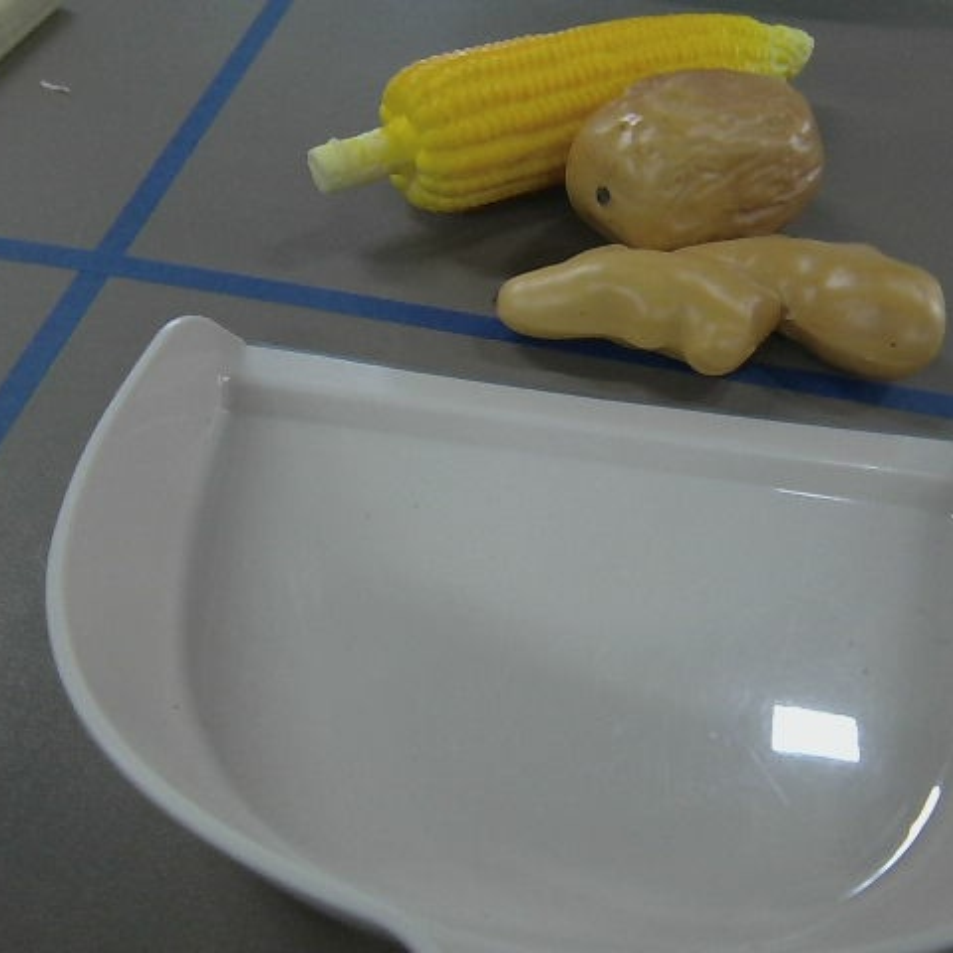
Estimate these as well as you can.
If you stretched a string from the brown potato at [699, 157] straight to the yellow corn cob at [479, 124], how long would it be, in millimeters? 70 millimeters
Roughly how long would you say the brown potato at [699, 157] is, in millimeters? 81 millimeters
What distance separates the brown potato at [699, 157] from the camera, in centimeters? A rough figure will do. 28 centimeters
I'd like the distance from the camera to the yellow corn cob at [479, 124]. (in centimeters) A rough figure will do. 29 centimeters
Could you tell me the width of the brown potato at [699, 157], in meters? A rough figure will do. 0.06 meters
